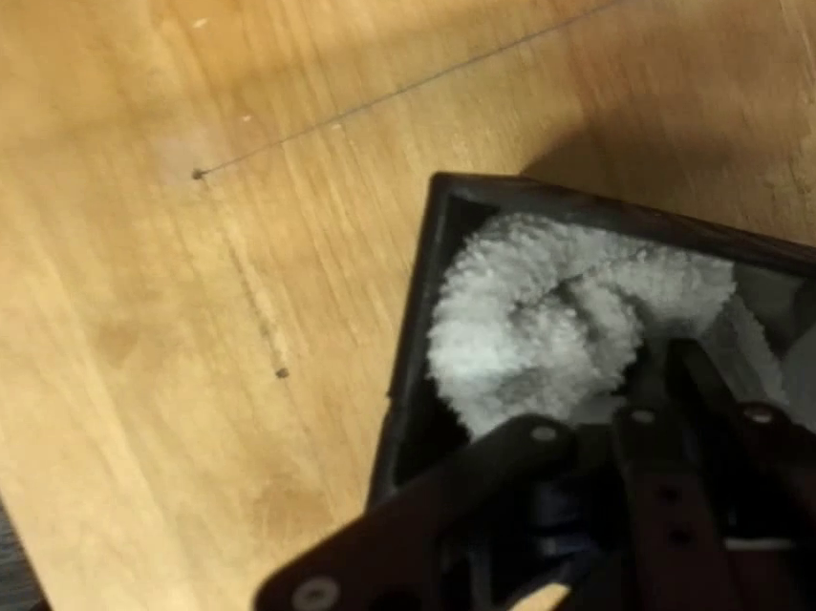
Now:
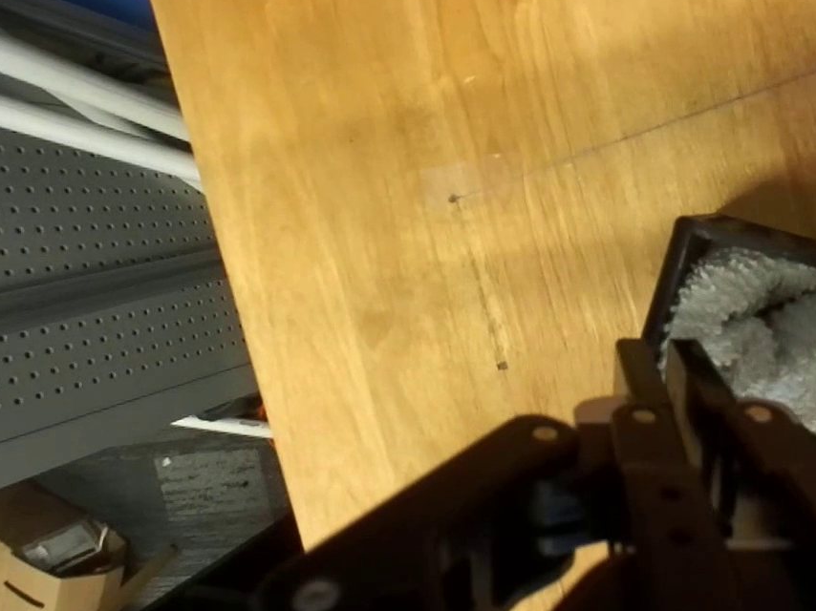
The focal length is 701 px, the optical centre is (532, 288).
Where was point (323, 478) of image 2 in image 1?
[72, 533]
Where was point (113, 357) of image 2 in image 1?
out of view
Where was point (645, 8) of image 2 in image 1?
out of view
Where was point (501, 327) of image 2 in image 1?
[275, 327]
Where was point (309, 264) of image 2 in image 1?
[17, 269]
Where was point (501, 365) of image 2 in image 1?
[280, 372]
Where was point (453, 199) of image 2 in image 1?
[197, 174]
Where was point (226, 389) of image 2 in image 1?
hidden
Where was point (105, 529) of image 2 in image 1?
out of view
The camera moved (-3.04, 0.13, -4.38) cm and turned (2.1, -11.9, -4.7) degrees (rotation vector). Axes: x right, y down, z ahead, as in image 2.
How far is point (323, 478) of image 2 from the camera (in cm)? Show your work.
Same point in image 1: (72, 533)
Lens distortion: small
Corrected for the turn = (72, 533) rotated by (-2.1, 11.9, 4.7) degrees = (237, 505)
Disparity in x = 237 − 323 = -86 px
Pixels from centre = 237 − 532 = -295 px
Depth = (focal length × move right − pixels from centre × move ahead) / disparity = (701 × (-3.04) − (-295) × (-4.38)) / (-86) = (-2131.04 − 1292.1) / (-86) = -3423.14 / (-86) = 39.8 cm
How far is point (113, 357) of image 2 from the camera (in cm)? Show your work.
Same point in image 1: out of view, so can't triangulate
Depth ≈ 94.7 cm
